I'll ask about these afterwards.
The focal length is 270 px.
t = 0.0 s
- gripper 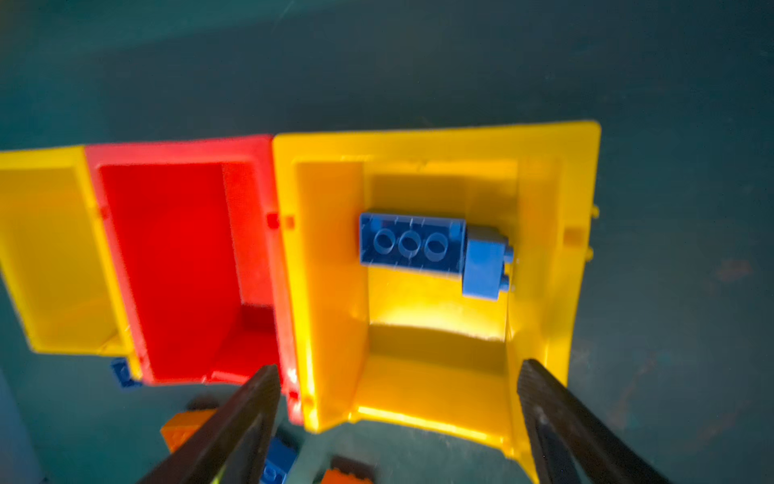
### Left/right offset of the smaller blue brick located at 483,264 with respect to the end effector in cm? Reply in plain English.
The lateral move that lines the hand up with the smaller blue brick located at 483,264 is 5.3 cm right.

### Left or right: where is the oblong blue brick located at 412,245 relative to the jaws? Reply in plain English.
To grasp the oblong blue brick located at 412,245, the jaws have to slide right.

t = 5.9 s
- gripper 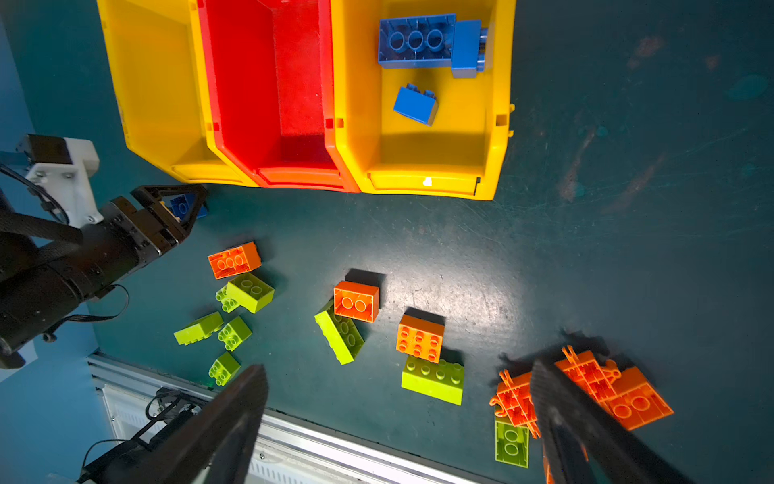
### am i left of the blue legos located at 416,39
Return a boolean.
true

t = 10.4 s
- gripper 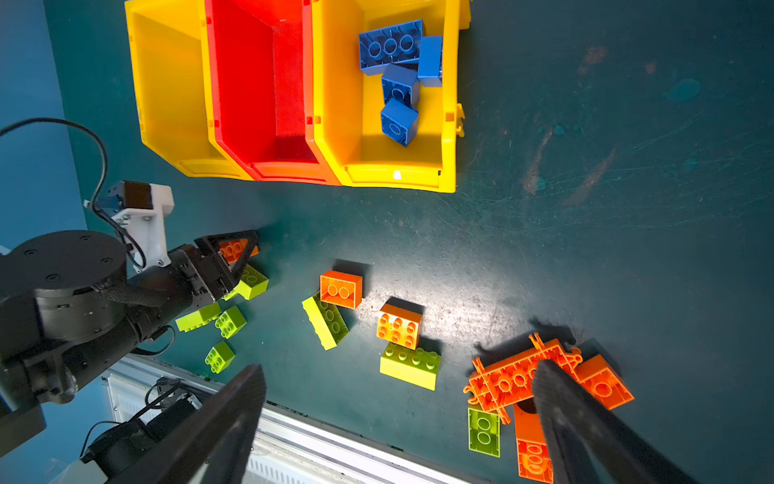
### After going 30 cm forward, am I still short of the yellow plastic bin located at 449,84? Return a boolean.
false

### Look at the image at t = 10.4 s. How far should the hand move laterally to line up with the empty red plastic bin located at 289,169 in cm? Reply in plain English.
Laterally, the empty red plastic bin located at 289,169 lies away from the gripper tips by 10.5 cm left.

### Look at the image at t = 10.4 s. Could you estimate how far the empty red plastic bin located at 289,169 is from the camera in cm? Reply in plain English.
Measured from the camera, the empty red plastic bin located at 289,169 is 29.6 cm away.

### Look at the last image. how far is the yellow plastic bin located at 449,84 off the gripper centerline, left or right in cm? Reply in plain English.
Compared with the fingertips, the yellow plastic bin located at 449,84 sits off to the side by 4.7 cm right.

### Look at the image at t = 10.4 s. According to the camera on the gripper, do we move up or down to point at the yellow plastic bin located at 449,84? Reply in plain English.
In the camera picture, the vertical way to aim at the yellow plastic bin located at 449,84 is up.

